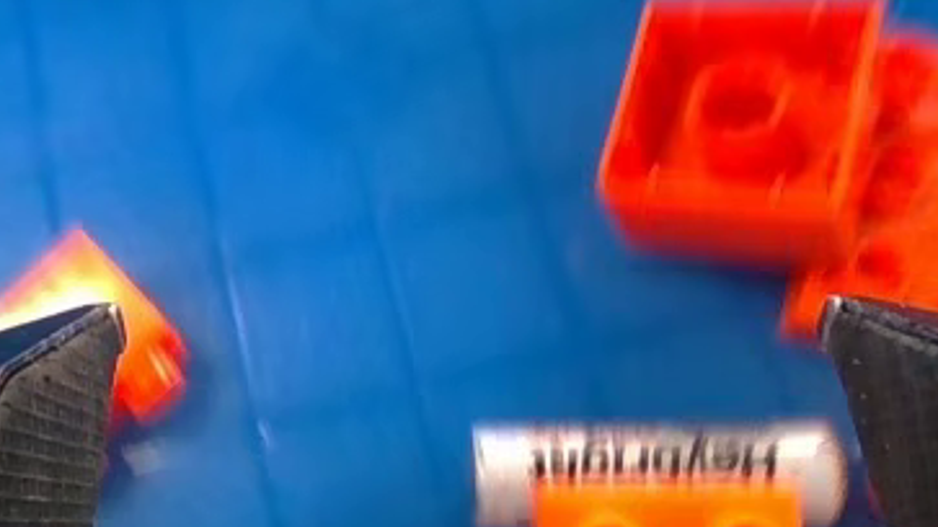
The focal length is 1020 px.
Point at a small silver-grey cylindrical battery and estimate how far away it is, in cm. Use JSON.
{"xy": [518, 453], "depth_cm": 13.7}
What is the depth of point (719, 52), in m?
0.146
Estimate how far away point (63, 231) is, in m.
0.163
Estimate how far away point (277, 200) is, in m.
0.163
